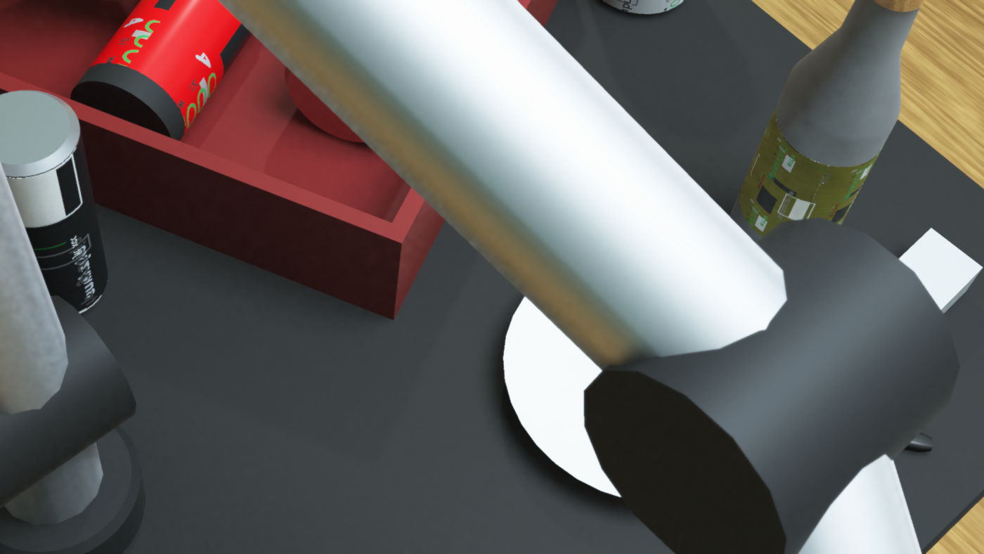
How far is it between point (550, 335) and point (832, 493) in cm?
46.2

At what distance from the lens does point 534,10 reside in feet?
2.865

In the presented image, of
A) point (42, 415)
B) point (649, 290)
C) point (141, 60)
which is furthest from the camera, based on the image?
point (141, 60)

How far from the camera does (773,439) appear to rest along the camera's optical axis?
12.72 inches

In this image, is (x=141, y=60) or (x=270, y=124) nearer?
(x=141, y=60)

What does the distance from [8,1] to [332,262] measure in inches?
11.62

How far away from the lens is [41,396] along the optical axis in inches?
23.33

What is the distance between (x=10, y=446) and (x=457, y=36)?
0.355 m

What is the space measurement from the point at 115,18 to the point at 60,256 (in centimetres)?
22.8

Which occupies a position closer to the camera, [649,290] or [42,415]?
[649,290]

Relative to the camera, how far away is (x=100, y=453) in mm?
696

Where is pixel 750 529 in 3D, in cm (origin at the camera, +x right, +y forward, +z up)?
(6.0, 33.5, -5.9)

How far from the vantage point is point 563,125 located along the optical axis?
0.324 meters

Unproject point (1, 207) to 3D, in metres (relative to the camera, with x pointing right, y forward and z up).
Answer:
(-0.180, 0.526, 0.026)

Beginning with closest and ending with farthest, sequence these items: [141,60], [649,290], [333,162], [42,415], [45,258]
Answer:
[649,290], [42,415], [45,258], [141,60], [333,162]

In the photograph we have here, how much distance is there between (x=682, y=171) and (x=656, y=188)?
15 mm

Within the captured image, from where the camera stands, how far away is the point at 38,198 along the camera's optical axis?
2.239ft

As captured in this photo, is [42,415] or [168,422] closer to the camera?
[42,415]

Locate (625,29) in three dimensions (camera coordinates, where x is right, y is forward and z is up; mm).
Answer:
(88, 945, 163)

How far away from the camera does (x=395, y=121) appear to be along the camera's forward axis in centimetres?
32.4

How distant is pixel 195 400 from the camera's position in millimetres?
757

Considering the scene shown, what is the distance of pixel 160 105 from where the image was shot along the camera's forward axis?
79.2 centimetres
